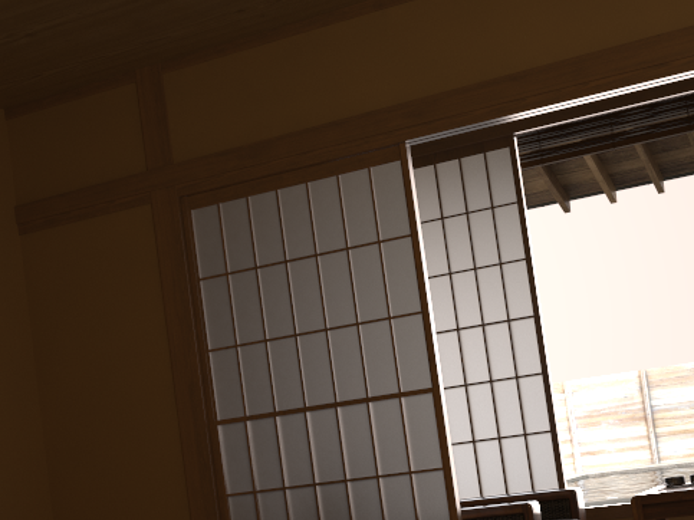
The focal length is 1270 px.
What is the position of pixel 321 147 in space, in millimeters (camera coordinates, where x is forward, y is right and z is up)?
(4976, -102, 432)

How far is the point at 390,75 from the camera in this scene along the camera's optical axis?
4910 millimetres

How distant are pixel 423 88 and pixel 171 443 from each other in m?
1.73

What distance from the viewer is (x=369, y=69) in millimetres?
4947

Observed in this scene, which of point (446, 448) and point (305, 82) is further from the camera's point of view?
point (305, 82)

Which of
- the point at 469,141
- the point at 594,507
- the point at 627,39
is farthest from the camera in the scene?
the point at 469,141

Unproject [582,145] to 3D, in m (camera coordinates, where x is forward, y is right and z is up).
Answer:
(6.39, 1.15, 0.55)

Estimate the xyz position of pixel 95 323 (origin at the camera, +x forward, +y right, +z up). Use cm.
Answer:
(534, -106, -27)

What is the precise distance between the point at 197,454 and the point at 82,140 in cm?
144

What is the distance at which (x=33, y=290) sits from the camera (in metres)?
5.48

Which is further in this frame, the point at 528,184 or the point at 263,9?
the point at 528,184

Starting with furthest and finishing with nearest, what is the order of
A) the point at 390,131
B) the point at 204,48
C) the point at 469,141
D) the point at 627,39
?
the point at 469,141
the point at 204,48
the point at 390,131
the point at 627,39

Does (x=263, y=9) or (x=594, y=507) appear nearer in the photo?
(x=263, y=9)

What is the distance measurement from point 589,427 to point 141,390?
25.5 feet

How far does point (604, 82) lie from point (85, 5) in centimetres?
185

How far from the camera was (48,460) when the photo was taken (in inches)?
212

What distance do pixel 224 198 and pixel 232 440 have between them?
12.9ft

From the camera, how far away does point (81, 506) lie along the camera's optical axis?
5290 mm

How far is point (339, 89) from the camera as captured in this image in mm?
4989

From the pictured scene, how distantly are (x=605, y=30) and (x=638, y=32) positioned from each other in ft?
0.38

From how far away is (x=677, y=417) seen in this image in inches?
470

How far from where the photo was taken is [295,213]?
8.93 metres

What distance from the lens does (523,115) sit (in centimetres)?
474
